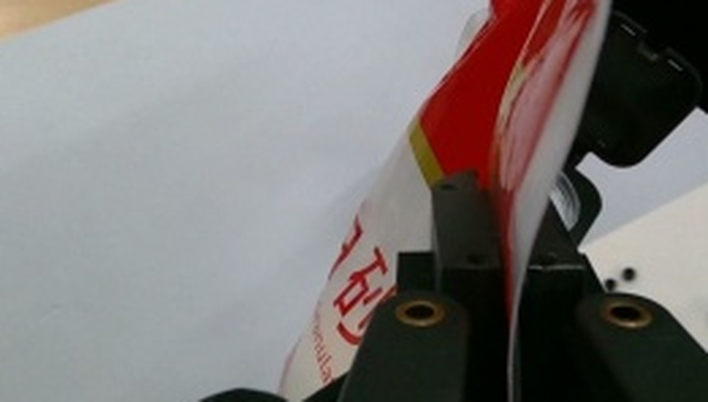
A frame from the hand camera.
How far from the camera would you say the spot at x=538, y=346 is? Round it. I'd say 0.08 metres.
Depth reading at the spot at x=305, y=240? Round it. Depth: 0.36 metres.
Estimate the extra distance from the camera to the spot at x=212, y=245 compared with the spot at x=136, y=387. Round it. About 0.05 metres further away.
